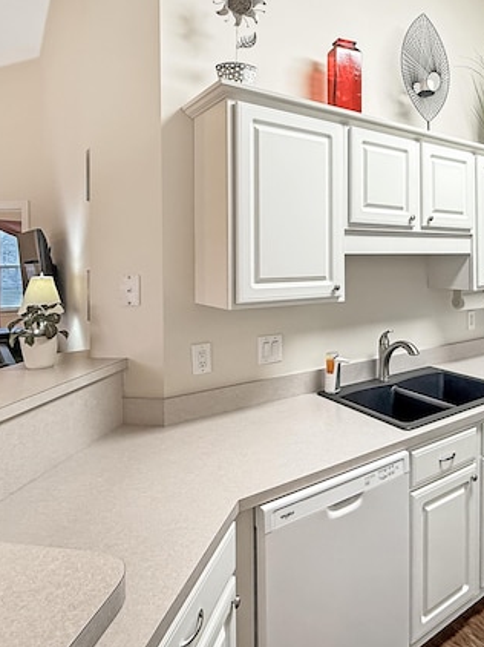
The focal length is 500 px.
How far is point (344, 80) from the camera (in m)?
2.129
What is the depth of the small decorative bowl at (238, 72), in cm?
179.3
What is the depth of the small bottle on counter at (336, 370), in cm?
227.7
